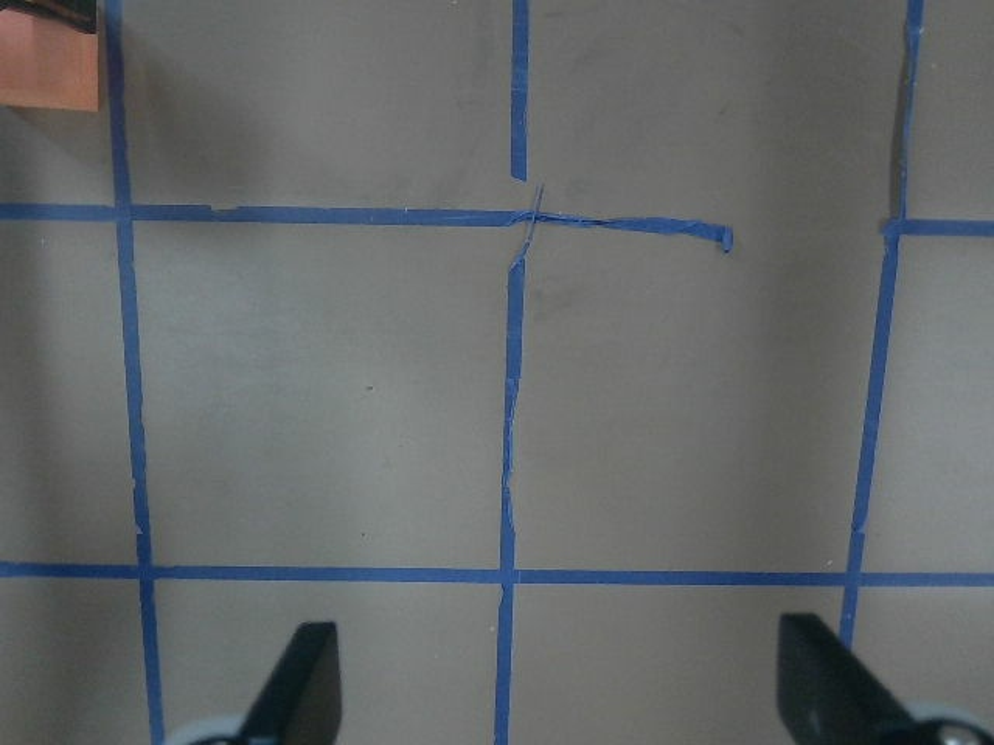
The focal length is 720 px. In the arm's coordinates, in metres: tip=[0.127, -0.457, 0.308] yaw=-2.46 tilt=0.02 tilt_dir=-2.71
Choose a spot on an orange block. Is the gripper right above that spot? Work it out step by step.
Orange block: pixel (50, 62)
Going straight down, the gripper lands at: (511, 411)
Gap right in the picture ≈ -0.253 m
Gap up in the picture ≈ 0.210 m
Picture right, in the arm's axes = (cos(yaw), sin(yaw)) = (cos(-2.46), sin(-2.46)) = (-0.777, -0.630)
Picture up, in the arm's axes = (-sin(yaw), cos(yaw)) = (0.630, -0.777)
Move = gap right × picture right + gap up × picture up = -0.253 × (-0.777, -0.630) + 0.210 × (0.630, -0.777) = (0.329, -0.004) m
Goal = tip + move = (0.127, -0.457) + (0.329, -0.004) = (0.456, -0.461) m
Distance to move = √(0.329² + (-0.004)²) = 0.329 m
Lined up (within 0.02 m)? 0.329 ≥ 0.02, so no
